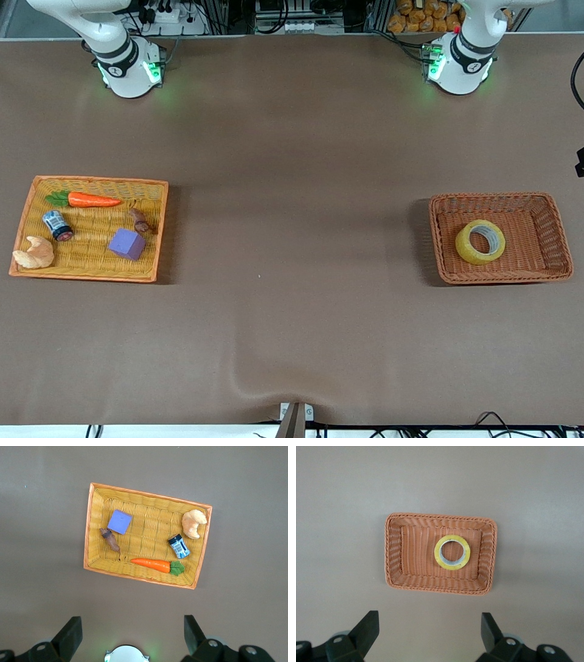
what depth is the basket seen at x=393, y=551 at
(A) 27.1 centimetres
(B) 58.1 centimetres
-> (B) 58.1 centimetres
Between the basket seen at x=393, y=551 and the spot at pixel x=329, y=602, what's the distance?
(A) 34.1 centimetres
(B) 67.2 centimetres
-> (A) 34.1 centimetres
Tell me the distance from the viewpoint to the spot at pixel x=329, y=602.
(A) 33.4 centimetres
(B) 131.7 centimetres
(C) 16.8 centimetres
(D) 66.4 centimetres
-> (D) 66.4 centimetres
Checking: how far is the spot at pixel x=431, y=583 from my camera right now?
(A) 59.2 centimetres
(B) 7.2 centimetres
(C) 14.6 centimetres
(D) 29.4 centimetres
-> (A) 59.2 centimetres
The spot at pixel x=530, y=512 and the spot at pixel x=431, y=583: distance?
(A) 40.5 centimetres
(B) 23.5 centimetres
-> (A) 40.5 centimetres
Compare the spot at pixel x=360, y=635 with the spot at pixel x=369, y=595: which one is closer to the camera?
(A) the spot at pixel x=369, y=595
(B) the spot at pixel x=360, y=635
-> (B) the spot at pixel x=360, y=635
Tell me how far into the scene the spot at pixel x=530, y=512 sits, measured from the camera.
(A) 106.5 centimetres
(B) 57.2 centimetres
-> (B) 57.2 centimetres
